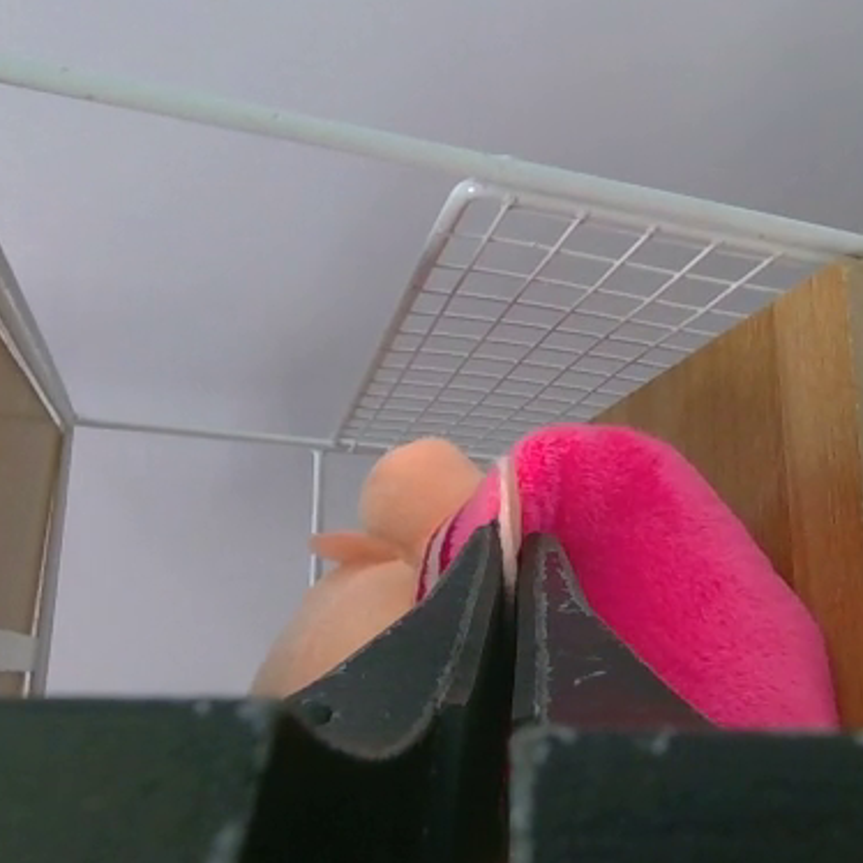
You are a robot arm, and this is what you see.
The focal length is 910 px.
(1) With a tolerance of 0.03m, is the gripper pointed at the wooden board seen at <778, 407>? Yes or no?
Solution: No.
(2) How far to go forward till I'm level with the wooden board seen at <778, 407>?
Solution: 0.038m.
